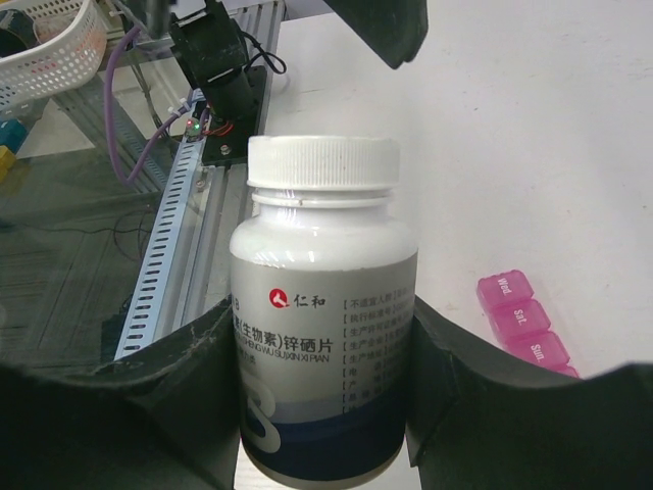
Prompt: the depth at point (502, 342) in cm? Roughly is fine. Answer in a sentence.
Response: Looking through the camera, point (502, 342) is about 32 cm away.

Prompt: Is point (278, 191) less than 4 cm away from where the picture was taken? (Y/N)
Response: N

Prompt: What's the as-the-crow-flies distance from point (483, 300) to point (502, 342) in cm? Roughly is fine. Tell me briefly.
Response: Straight-line distance, point (483, 300) to point (502, 342): 4 cm.

Prompt: So which is further, point (310, 36) or point (433, 233)? Answer in a sentence.
Response: Of point (310, 36) and point (433, 233), the one farther from the camera is point (310, 36).

Prompt: How far is point (410, 344) from me, looking through this camera in cm? Roughly is fine. Answer in a sentence.
Response: From the look of it, point (410, 344) is 11 cm from the camera.

